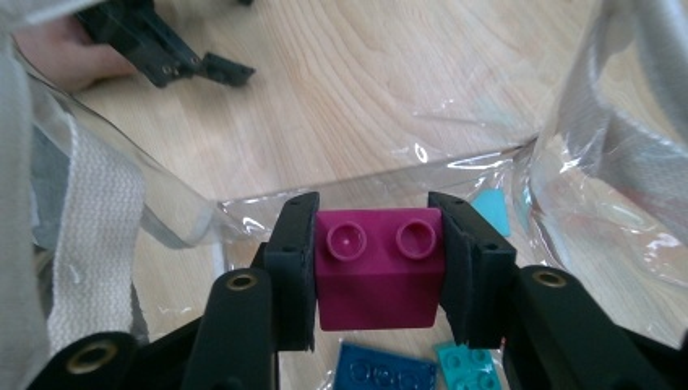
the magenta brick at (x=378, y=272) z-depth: 8.7 centimeters
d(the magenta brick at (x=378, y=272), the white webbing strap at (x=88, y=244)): 10.9 centimeters
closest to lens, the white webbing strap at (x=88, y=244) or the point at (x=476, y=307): the point at (x=476, y=307)
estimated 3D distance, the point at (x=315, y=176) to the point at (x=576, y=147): 18.4 centimeters
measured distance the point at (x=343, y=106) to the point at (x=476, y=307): 22.9 centimeters
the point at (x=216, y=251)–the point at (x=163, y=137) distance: 10.6 centimeters
